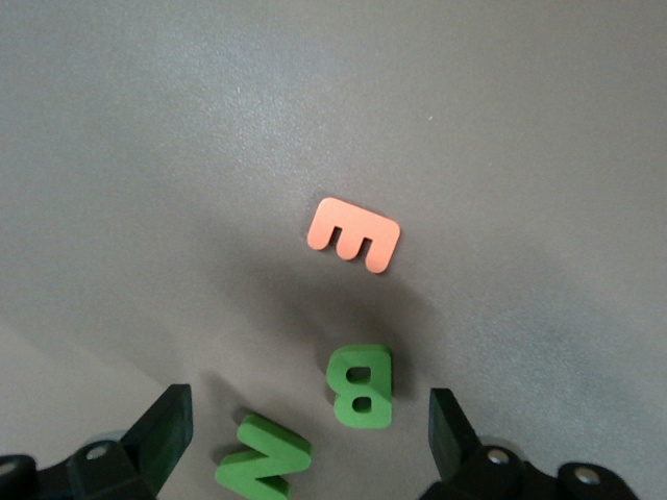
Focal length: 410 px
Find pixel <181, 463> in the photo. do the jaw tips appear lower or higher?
The jaw tips are higher in the photo.
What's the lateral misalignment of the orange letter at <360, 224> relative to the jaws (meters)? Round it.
Probably 0.02 meters to the right.
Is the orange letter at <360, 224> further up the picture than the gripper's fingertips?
Yes.
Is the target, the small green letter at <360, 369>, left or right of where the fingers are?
Right, judging by the image.
